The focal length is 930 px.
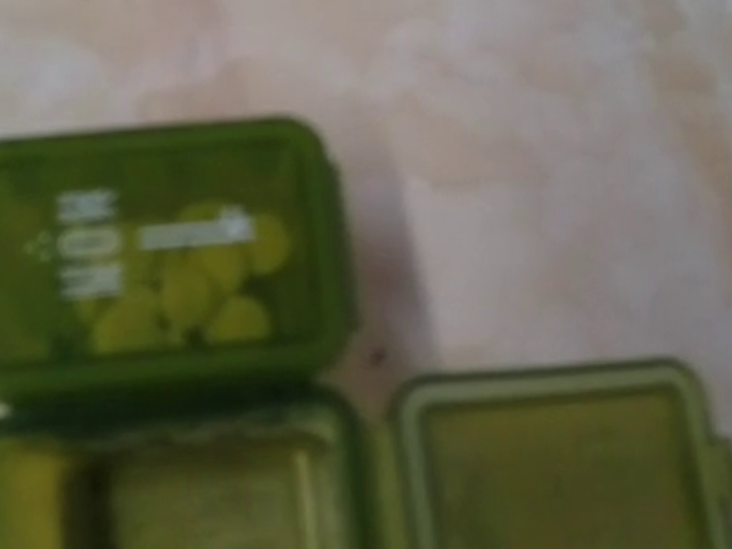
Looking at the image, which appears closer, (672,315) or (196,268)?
(196,268)

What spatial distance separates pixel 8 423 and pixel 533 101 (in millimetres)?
90

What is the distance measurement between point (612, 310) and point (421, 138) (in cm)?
3.7

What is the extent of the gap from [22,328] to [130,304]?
1.1 cm

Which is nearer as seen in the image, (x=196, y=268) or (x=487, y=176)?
(x=196, y=268)

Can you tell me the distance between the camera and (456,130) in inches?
5.36

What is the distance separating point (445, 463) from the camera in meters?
0.098

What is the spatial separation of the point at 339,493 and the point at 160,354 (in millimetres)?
24

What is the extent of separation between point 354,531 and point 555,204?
6.3 cm

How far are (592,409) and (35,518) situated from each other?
0.207 feet

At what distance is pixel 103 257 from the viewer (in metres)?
0.092

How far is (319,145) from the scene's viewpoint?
0.101m

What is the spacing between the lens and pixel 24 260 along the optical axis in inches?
3.56

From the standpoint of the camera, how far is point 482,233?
0.430 feet

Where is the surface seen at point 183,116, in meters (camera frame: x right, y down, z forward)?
(-0.025, -0.022, 0.127)

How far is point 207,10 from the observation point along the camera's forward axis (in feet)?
0.439

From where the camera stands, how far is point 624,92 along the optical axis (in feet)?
0.481

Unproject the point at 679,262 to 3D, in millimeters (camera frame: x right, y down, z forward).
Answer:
(47, -2, 138)

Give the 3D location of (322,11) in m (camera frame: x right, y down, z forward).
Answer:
(-0.006, -0.040, 0.138)

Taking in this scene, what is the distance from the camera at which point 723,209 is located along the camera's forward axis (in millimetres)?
143

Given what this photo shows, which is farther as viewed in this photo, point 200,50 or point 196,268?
point 200,50
